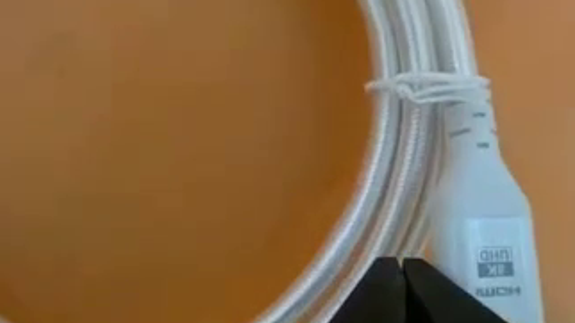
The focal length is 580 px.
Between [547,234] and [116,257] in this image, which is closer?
[116,257]

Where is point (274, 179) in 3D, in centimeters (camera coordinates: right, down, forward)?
(-0.3, 0.4, 13.2)

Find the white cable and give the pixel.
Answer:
[125, 118]

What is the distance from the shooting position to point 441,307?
81mm

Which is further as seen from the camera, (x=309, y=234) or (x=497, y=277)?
(x=309, y=234)

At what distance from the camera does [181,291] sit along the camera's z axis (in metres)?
0.129

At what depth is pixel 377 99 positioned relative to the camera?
0.120 metres

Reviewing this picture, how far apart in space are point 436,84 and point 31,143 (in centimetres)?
8.1

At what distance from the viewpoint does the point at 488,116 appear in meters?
0.109

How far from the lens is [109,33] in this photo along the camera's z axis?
12.0 cm

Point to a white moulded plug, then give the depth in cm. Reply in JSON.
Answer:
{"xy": [493, 252], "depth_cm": 9.9}

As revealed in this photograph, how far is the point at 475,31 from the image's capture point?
0.149 metres

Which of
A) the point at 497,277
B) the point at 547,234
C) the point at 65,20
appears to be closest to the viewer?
the point at 497,277

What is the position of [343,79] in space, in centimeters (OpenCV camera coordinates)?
(1.3, -1.9, 13.3)

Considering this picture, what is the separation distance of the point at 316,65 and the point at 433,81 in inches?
1.16

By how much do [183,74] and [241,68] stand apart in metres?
0.012

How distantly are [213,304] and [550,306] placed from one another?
0.340ft

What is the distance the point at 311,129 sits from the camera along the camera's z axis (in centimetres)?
13.3

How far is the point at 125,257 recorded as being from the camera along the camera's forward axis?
4.92 inches
